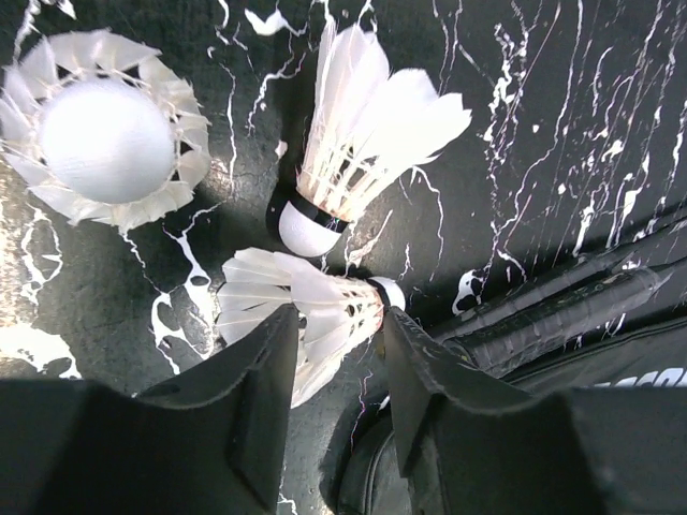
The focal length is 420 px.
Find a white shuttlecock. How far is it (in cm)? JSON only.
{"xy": [103, 133], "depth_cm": 8.3}
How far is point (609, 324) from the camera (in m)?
0.34
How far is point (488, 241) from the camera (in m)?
0.25
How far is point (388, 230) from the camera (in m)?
0.21
